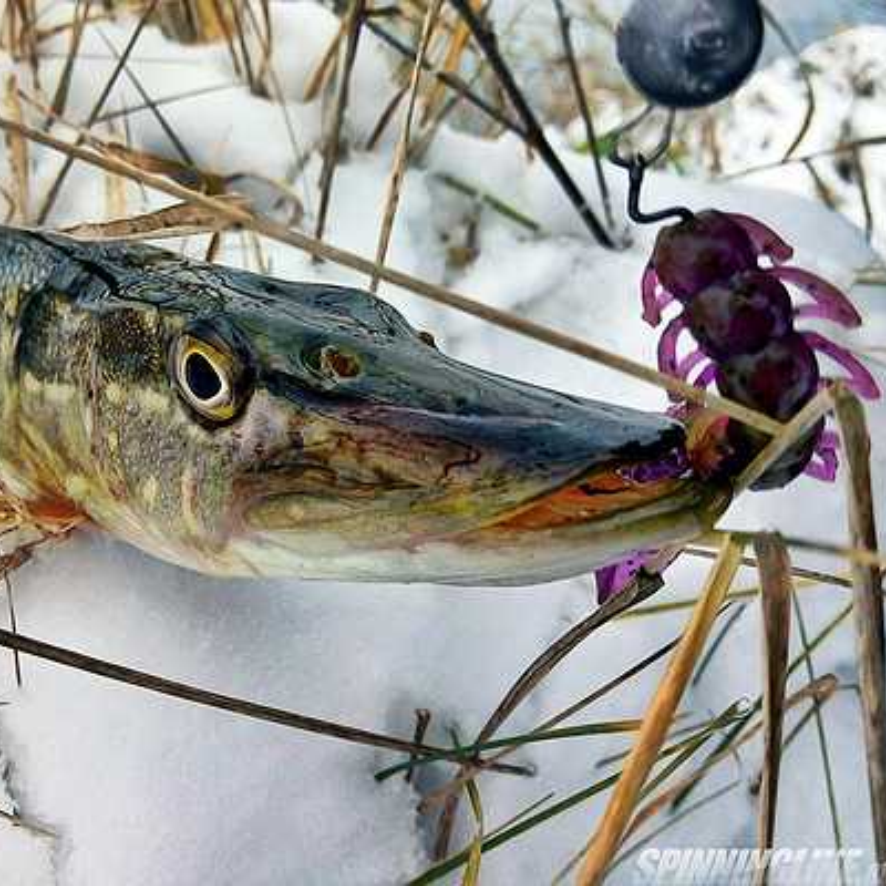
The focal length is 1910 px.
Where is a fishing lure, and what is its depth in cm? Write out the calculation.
Position in the image: (740, 340)
Endpoints: (718, 211), (767, 486)
Size in pixels = √((767 - 718)² + (486 - 211)²) = 279 px
True size ≈ 4.0 cm
Depth = focal length · true size / size in pixels = 1910 · 4.0 / 279 = 27.4 cm
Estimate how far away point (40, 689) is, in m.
0.354
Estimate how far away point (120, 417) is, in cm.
34.2
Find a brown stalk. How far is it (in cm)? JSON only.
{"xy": [867, 621], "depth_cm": 26.4}
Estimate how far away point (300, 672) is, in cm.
36.1
